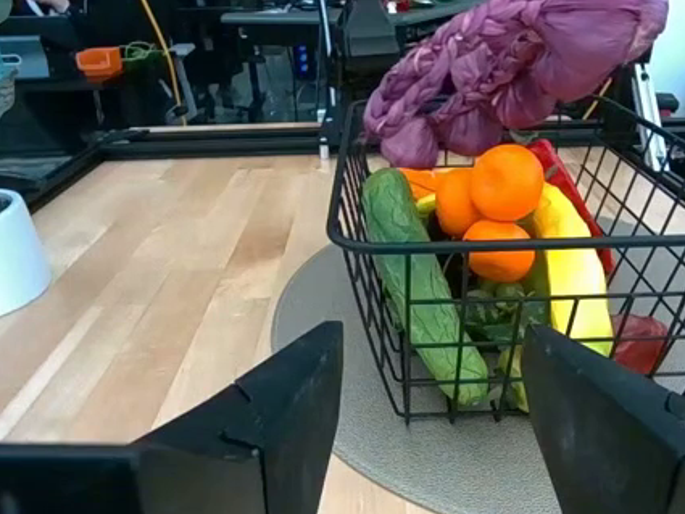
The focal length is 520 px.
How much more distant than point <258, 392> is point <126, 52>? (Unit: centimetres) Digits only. 198.8
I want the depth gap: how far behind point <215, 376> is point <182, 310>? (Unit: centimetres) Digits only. 7.2
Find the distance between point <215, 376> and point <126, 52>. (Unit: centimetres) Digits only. 206.3
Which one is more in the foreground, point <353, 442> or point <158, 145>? point <353, 442>
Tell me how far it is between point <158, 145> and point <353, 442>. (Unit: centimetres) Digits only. 61.1
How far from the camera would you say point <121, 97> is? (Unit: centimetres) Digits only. 214.4
